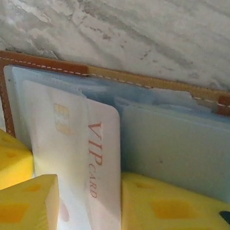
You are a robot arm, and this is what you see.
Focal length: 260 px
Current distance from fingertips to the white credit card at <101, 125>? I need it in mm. 26 mm
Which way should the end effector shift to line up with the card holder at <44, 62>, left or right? Left
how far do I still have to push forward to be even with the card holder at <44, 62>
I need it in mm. 31 mm
